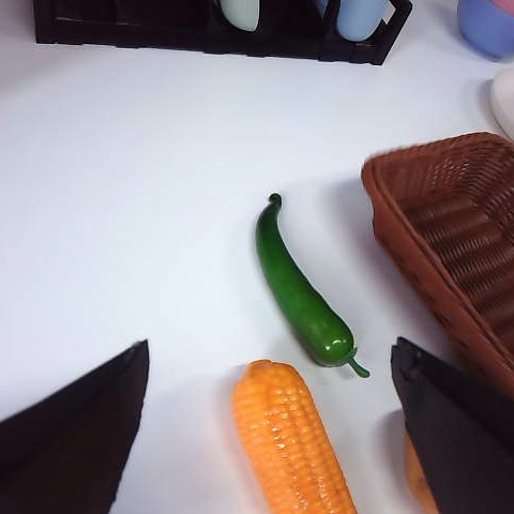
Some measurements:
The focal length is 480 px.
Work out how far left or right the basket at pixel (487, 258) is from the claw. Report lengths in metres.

Probably 0.196 m right.

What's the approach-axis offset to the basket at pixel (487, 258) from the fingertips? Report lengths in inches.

Still 11.8 in.

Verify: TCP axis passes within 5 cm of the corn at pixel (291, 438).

No

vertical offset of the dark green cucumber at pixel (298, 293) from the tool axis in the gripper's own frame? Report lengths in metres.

Move the gripper 0.075 m down.

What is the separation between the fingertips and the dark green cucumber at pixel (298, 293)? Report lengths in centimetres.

About 21.8 cm.

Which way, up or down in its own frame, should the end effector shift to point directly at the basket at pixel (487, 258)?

Move down.

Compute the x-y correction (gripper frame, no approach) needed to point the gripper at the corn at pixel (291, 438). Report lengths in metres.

Move the gripper 0.011 m right and 0.115 m down.

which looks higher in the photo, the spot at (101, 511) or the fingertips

The fingertips are higher in the photo.

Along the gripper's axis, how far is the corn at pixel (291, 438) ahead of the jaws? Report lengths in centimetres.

That'd be 10.1 cm.

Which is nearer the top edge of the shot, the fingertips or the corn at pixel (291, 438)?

The fingertips are nearer the top of the shot than the corn at pixel (291, 438).

